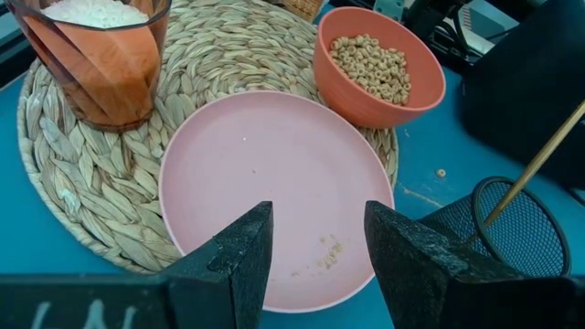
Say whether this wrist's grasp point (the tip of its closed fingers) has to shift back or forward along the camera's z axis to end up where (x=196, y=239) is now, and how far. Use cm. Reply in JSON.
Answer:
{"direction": "forward", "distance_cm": 10.3}

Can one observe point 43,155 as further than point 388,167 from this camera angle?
No

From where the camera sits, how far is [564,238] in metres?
0.235

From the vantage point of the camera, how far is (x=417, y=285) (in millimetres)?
71

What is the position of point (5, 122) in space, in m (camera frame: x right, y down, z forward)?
(-0.230, -0.036, 0.234)

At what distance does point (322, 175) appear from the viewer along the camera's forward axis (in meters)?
0.295

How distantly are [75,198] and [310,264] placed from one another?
7.21 inches

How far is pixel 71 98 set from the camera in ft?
0.688

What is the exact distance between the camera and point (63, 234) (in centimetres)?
20.8

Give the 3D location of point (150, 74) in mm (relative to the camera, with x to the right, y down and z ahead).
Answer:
(-105, -67, 214)

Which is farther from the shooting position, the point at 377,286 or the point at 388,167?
the point at 388,167

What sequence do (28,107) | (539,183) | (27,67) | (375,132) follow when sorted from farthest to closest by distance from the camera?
(539,183) > (375,132) > (27,67) > (28,107)

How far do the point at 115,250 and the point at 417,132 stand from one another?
0.362 meters

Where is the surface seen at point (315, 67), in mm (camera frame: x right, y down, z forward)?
(21, -103, 304)

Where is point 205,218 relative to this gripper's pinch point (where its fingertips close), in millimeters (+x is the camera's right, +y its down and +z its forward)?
(-80, 21, 119)

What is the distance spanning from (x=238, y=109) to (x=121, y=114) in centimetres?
9.5

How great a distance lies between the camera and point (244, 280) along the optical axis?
0.229 ft

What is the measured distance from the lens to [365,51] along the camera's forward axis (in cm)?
34.6

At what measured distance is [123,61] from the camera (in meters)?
0.186

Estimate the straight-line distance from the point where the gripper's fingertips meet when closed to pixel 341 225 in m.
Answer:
0.163

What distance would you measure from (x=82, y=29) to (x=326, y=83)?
0.646ft

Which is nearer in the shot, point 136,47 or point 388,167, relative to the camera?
point 136,47

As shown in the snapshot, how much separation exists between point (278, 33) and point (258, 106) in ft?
0.509

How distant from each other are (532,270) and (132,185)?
0.329 metres

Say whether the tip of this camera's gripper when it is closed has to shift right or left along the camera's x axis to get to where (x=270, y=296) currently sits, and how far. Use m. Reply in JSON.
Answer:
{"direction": "left", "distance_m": 0.027}

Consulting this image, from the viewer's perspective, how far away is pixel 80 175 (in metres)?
0.224

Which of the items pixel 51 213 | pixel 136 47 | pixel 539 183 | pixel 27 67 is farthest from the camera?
pixel 539 183
